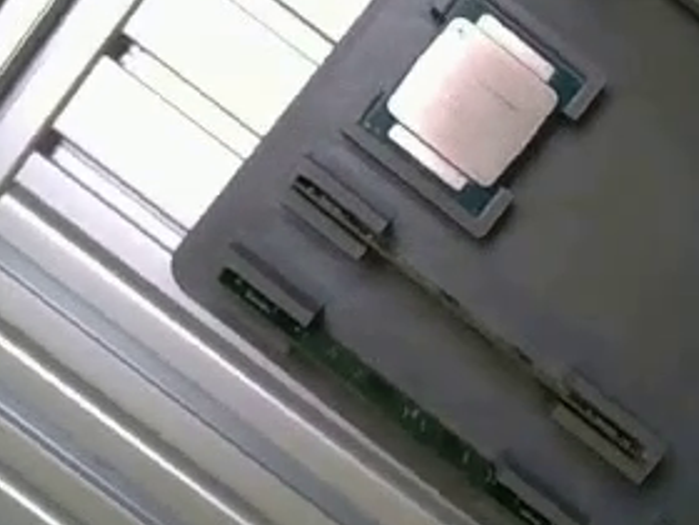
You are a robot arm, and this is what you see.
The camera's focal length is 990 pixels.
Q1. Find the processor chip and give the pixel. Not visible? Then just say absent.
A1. (473, 98)

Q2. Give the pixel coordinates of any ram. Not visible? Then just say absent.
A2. (425, 421)

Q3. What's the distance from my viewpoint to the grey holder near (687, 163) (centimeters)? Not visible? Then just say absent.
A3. Approx. 31.3 centimeters

